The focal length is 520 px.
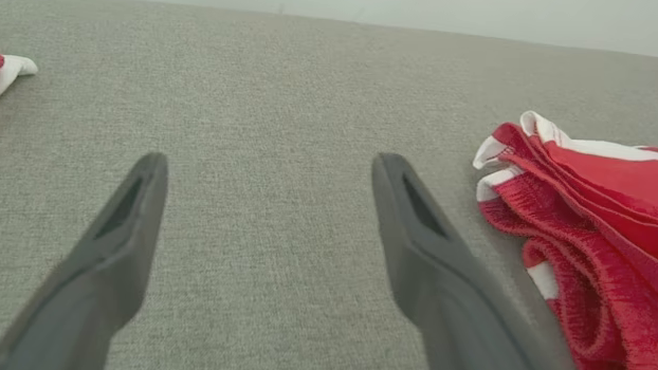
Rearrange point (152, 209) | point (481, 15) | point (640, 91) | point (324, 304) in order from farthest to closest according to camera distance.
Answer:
point (481, 15) > point (640, 91) > point (324, 304) > point (152, 209)

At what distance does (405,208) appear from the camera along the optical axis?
9.0 cm

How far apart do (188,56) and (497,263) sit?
0.723 feet

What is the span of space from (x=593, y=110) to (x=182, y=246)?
0.36 m

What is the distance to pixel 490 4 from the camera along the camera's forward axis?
2.288 ft

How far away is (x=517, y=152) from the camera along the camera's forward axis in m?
0.28

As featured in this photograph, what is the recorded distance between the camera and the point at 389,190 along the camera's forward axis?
96 mm

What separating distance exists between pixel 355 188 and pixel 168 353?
0.411 ft

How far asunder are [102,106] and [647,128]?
0.41m

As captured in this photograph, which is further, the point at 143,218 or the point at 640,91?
the point at 640,91

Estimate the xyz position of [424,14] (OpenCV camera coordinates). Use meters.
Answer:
(0.125, -0.225, 0.675)

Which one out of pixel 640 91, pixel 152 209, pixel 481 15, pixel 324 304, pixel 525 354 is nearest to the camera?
pixel 525 354

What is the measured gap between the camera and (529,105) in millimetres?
401

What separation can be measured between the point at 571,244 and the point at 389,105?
0.461 feet

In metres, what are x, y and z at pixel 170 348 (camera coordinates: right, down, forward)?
(-0.058, 0.060, 0.191)

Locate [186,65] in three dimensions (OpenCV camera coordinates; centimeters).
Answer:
(-9.2, -7.7, 31.8)

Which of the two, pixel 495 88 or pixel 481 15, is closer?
pixel 495 88

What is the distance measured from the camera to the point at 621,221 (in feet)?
0.77

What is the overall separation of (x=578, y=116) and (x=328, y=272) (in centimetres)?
27.5

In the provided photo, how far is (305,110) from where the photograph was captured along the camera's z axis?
0.31 metres

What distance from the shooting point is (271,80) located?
1.078ft

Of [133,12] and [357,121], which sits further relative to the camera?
[133,12]

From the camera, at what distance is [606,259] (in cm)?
23.2
